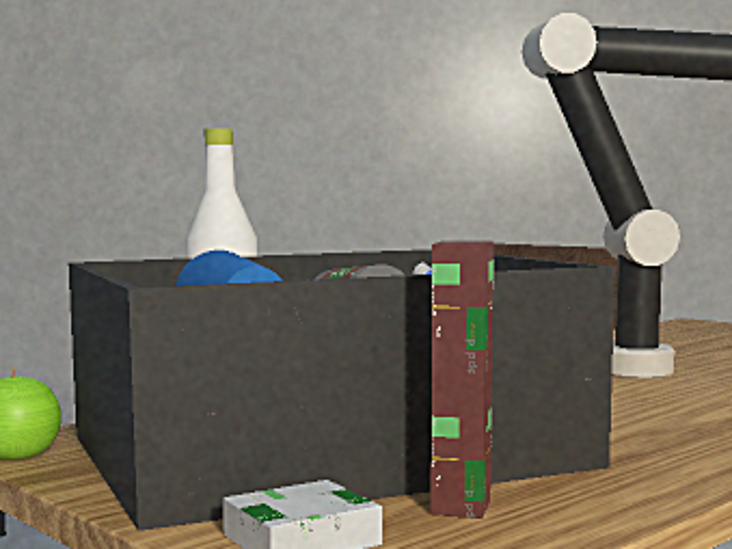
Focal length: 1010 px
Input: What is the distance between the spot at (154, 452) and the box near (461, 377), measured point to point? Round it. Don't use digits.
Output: Twenty-two centimetres
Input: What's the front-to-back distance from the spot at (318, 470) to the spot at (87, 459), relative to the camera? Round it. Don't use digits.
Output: Fourteen centimetres
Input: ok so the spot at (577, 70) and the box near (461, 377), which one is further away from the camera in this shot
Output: The spot at (577, 70)
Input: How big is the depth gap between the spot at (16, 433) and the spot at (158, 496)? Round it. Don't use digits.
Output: Fifteen centimetres
